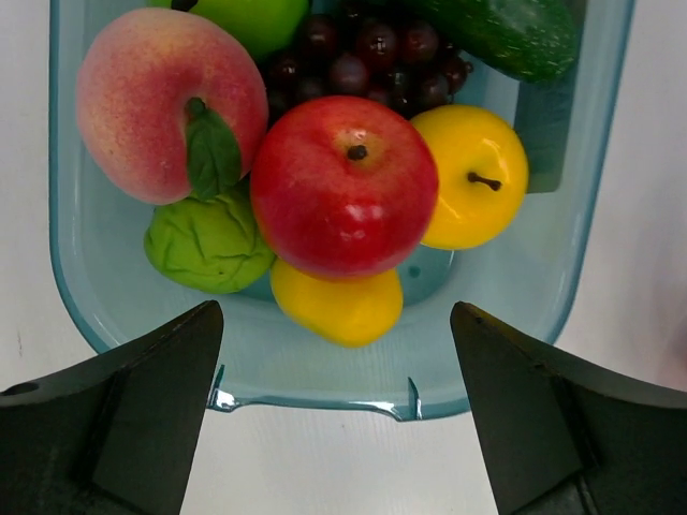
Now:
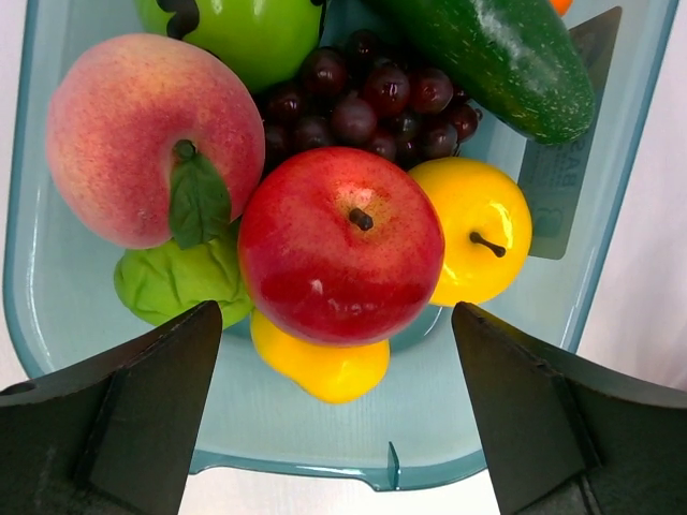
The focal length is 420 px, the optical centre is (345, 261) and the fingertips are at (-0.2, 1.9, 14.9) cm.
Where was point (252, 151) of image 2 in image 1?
[255, 104]
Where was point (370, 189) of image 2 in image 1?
[364, 127]
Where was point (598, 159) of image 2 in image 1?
[584, 90]
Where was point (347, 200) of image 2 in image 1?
[344, 139]
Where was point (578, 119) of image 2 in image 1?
[560, 52]
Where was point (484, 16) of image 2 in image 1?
out of view
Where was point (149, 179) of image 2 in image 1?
[167, 131]
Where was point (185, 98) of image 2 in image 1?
[191, 56]
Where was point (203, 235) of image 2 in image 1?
[219, 185]
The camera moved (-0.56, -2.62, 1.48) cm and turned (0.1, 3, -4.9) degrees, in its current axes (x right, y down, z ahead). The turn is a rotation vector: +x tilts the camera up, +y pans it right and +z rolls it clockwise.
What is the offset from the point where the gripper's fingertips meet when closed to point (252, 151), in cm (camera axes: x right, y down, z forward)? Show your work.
In image 1: (255, 104)
Lens distortion: small
Corrected for the turn = (255, 104) rotated by (-0.1, -3, 4.9) degrees = (246, 95)
Parallax in y = 95 − 151 = -56 px
Pixels from centre = 95 − 261 = -166 px
Depth = (focal length × move down − pixels from centre × move ahead) ÷ parallax = (420 × (-2.62) − (-166) × 1.48) ÷ (-56) = (-1100.4 − (-245.68)) ÷ (-56) = -854.72 ÷ (-56) = 15.3 cm
Right of the camera = (x − centre x) × depth ÷ focal length = (252 − 345) × 15.3 ÷ 420 = -3.4 cm
Down from the camera = (y − centre y) × depth ÷ focal length = (151 − 261) × 15.3 ÷ 420 = -4.0 cm
From the fingertips = (right, down, depth) − fingertips = (-3.4, -4.0, 15.3) − (-0.2, 1.9, 14.9) = (-3.2, -5.9, 0.4) cm
If I closed now, would that point be between the fingertips? no
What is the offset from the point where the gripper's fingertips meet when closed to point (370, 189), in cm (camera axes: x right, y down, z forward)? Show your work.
In image 1: (364, 127)
Lens distortion: small
Corrected for the turn = (364, 127) rotated by (-0.1, -3, 4.9) degrees = (353, 129)
Parallax in y = 129 − 189 = -60 px
Pixels from centre = 129 − 261 = -132 px
Depth = (focal length × move down − pixels from centre × move ahead) ÷ parallax = (420 × (-2.62) − (-132) × 1.48) ÷ (-60) = (-1100.4 − (-195.36)) ÷ (-60) = -905.04 ÷ (-60) = 15.1 cm
Right of the camera = (x − centre x) × depth ÷ focal length = (370 − 345) × 15.1 ÷ 420 = 0.9 cm
Down from the camera = (y − centre y) × depth ÷ focal length = (189 − 261) × 15.1 ÷ 420 = -2.6 cm
From the fingertips = (right, down, depth) − fingertips = (0.9, -2.6, 15.1) − (-0.2, 1.9, 14.9) = (1.1, -4.5, 0.2) cm
If I closed now, would that point be between the fingertips? no
